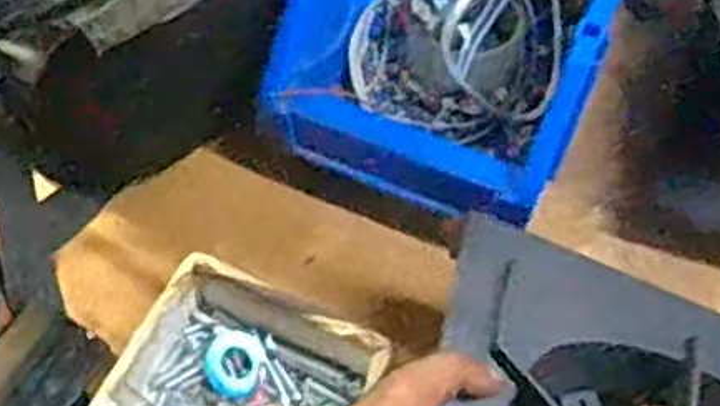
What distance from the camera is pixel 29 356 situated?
2.358 ft

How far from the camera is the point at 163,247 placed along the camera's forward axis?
2.505 ft

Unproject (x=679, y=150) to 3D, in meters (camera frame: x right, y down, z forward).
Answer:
(0.226, -0.038, 0.765)

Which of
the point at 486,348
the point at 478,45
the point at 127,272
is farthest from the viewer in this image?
the point at 478,45

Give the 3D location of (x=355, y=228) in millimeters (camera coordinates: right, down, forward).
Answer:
(-4, 19, 774)

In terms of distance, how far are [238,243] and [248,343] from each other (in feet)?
0.304

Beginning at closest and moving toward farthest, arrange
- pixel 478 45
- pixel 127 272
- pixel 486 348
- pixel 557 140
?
pixel 486 348 < pixel 557 140 < pixel 127 272 < pixel 478 45

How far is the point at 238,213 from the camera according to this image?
0.778 m

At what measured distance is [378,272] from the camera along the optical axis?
76.3cm

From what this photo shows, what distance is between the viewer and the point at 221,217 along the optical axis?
2.549ft

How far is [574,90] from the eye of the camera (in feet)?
2.191

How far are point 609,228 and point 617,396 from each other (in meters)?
0.184

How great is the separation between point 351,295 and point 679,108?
26.6cm

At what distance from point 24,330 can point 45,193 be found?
103 millimetres

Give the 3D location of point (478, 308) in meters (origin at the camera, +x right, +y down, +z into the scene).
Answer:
(0.064, 0.058, 0.580)

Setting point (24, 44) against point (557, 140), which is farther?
point (557, 140)

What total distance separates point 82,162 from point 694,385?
446mm

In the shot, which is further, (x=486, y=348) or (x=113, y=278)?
(x=113, y=278)

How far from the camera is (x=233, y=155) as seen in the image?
31.86 inches

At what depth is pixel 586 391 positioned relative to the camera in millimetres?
626

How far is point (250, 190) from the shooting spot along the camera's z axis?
787mm

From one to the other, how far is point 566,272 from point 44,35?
0.341 meters

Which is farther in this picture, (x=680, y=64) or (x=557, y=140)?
(x=680, y=64)
